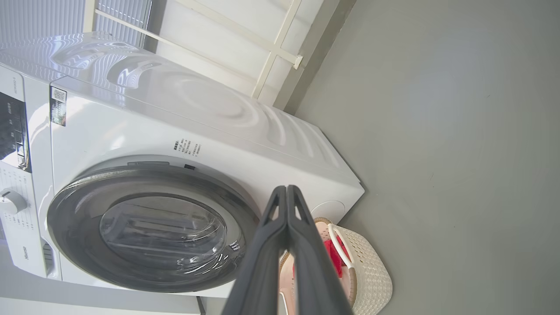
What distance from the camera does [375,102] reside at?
63.9 centimetres

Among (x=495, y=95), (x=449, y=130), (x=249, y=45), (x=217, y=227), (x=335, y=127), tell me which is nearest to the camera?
(x=495, y=95)

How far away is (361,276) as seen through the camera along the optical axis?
35.2cm

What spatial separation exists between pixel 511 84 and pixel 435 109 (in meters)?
0.129

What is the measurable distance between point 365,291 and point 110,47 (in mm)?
742

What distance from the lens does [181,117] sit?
0.401m

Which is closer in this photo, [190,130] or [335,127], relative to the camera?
[190,130]

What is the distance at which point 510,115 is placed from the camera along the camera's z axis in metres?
0.325

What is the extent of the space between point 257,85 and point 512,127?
0.984 metres

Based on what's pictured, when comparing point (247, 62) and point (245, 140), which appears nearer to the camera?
point (245, 140)

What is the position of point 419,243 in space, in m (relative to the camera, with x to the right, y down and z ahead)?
(0.270, 0.164, 0.404)

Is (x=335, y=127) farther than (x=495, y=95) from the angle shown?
Yes

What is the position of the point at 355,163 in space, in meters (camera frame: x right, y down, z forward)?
(0.228, 0.014, 0.639)

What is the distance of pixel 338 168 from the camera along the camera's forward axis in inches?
22.61

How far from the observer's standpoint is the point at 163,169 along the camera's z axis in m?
0.375

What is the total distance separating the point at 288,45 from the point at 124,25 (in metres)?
0.763

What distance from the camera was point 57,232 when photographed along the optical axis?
0.398 meters

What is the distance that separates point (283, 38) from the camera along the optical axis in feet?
3.410

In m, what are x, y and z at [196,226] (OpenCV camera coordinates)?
(-0.218, 0.178, 0.557)

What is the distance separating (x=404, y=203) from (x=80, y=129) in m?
0.636

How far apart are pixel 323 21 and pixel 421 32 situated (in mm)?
559

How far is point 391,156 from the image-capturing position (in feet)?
1.728

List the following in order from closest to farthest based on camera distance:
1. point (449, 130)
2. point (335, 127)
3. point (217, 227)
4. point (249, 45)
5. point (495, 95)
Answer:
point (495, 95) → point (449, 130) → point (217, 227) → point (335, 127) → point (249, 45)
